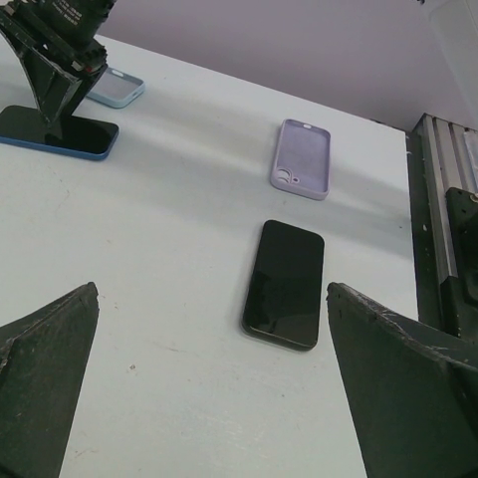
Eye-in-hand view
> In the approach direction, what's the distance between the fingertips and the lilac case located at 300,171? Report lengths in centimetres. Digits only.
31.6
> how much do we shift the wrist sideways to center the fingers on the black phone located at 285,289
Report lengths in centimetres.
7.0 right
> How far do I shift left or right to line up with the lilac case? Report lengths in centimetres.
11.3 right
> How far forward of the tool tip is the blue phone located at 84,138, along the tool axis? Report lengths in centimetres. Digits only.
31.9
> In the left-right direction, how far is the blue phone located at 84,138 from the fingers? Report lengths in centimetres.
15.9 left
